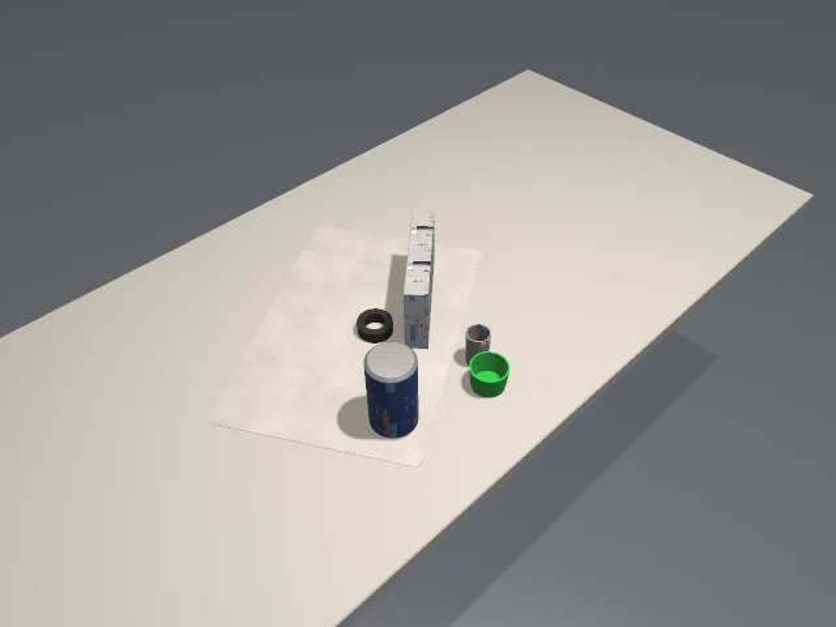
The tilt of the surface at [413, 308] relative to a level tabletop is 90 degrees.
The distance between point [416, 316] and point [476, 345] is 93 millimeters.
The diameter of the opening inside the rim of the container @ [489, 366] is 50 millimeters.
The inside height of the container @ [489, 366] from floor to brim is 35 millimeters.
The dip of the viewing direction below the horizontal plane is 45 degrees.
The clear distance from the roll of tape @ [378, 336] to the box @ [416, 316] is 20 millimeters.
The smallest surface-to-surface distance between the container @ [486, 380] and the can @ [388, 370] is 82 millimeters.
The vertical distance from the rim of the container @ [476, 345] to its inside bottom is 55 millimeters.
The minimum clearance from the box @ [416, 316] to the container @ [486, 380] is 78 millimeters.
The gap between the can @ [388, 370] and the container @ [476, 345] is 106 millimeters.
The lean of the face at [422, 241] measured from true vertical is 90 degrees.
